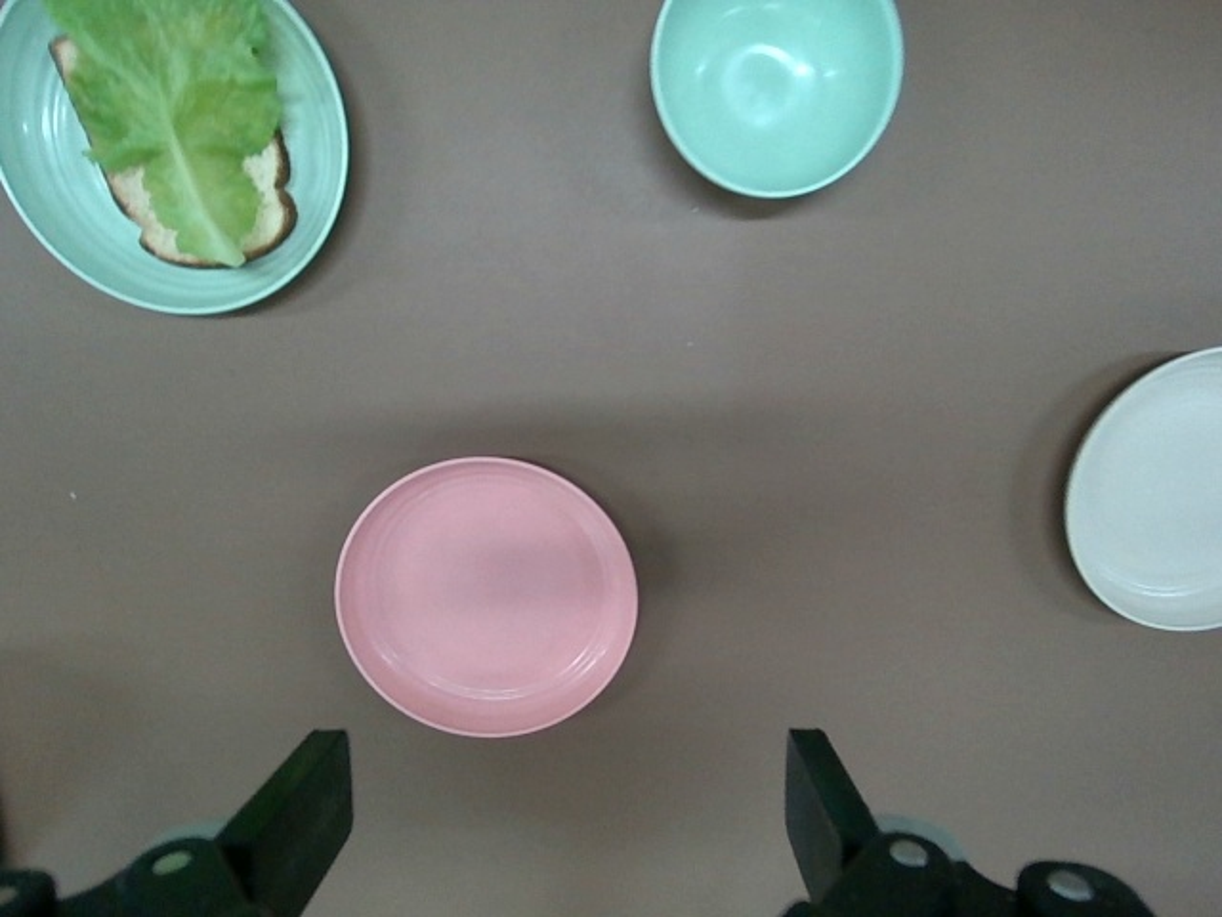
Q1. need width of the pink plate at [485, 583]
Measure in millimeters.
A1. 197 millimeters wide.

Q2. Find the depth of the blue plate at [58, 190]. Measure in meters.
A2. I'd estimate 0.431 meters.

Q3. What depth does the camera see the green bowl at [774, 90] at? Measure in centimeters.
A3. Maybe 43.5 centimeters.

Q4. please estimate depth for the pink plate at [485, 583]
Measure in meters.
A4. Around 0.509 meters.

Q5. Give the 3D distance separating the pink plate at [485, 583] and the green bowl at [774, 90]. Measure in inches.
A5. That's roughly 14.2 inches.

